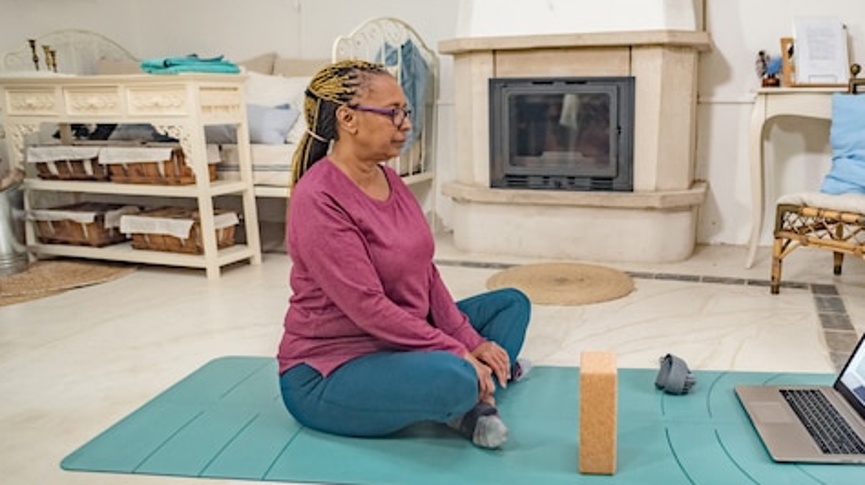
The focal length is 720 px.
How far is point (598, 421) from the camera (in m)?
1.58
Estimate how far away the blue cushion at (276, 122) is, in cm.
384.2
